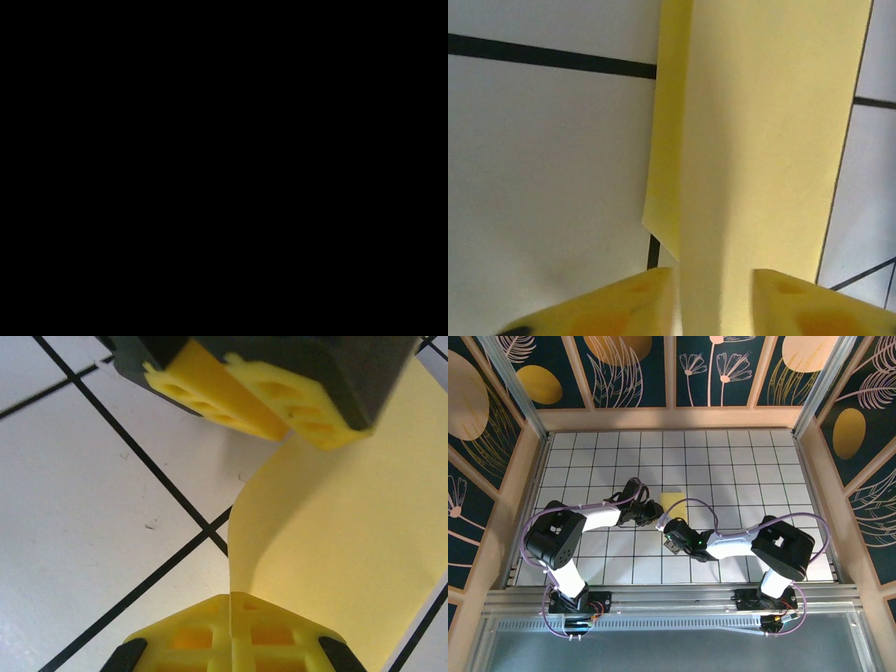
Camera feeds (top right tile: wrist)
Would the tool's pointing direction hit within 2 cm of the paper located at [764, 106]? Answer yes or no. no
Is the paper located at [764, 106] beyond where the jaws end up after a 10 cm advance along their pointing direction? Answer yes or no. no
